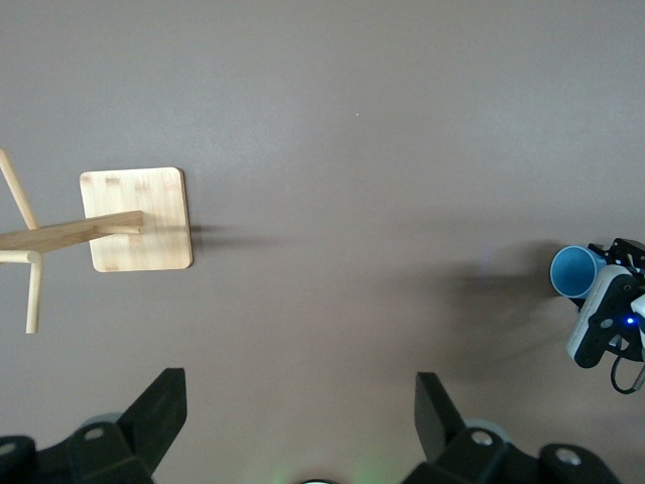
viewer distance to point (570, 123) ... 579 millimetres
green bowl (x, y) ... can't see any green bowl
